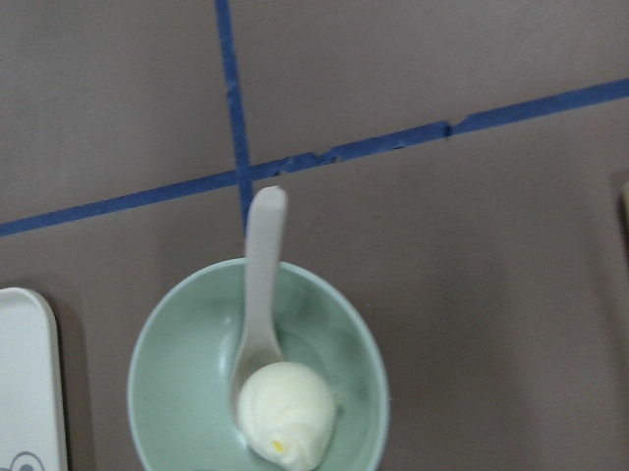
**Question:** What's the depth to pixel (54, 180)? Use cm. Roughly is fine.
**Answer:** Roughly 33 cm from the viewpoint.

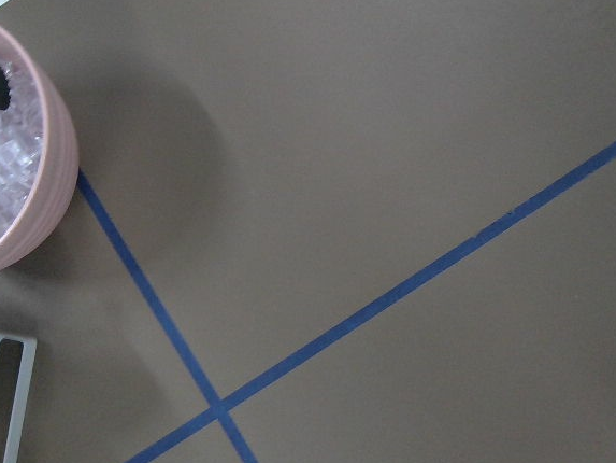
**Question:** What's the depth to pixel (489, 23)? Use cm. Roughly is fine.
**Answer:** Roughly 39 cm from the viewpoint.

